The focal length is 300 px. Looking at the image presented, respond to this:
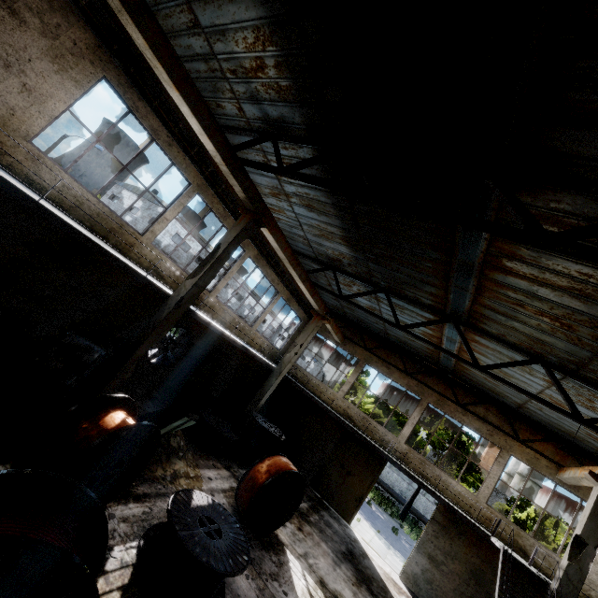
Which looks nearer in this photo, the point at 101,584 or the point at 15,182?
the point at 101,584

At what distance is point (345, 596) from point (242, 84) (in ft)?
49.9

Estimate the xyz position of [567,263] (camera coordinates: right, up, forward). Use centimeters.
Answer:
(567, 74, 631)

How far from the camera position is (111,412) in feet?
18.4

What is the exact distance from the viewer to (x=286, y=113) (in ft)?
25.6

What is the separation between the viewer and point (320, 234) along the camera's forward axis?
12.5m

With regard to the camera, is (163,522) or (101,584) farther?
(163,522)

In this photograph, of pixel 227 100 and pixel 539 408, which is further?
pixel 539 408

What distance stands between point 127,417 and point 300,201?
28.6 ft

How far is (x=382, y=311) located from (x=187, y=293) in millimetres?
10055

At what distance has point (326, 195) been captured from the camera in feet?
32.3

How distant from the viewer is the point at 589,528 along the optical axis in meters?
9.41

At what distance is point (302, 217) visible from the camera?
12172 mm

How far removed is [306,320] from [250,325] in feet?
17.4

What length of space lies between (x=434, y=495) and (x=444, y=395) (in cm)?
529

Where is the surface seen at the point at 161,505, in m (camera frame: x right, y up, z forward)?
(-3.35, -5.04, 7.28)

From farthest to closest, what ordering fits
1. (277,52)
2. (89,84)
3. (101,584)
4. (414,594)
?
1. (414,594)
2. (89,84)
3. (277,52)
4. (101,584)

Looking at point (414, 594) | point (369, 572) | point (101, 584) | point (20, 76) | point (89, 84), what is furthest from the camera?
point (414, 594)

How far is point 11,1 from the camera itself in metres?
6.41

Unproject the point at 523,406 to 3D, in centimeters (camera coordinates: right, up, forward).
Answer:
(1061, -510, 1412)

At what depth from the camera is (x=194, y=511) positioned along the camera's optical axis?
6387 mm

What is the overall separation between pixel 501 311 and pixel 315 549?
10308mm

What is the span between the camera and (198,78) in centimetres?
884
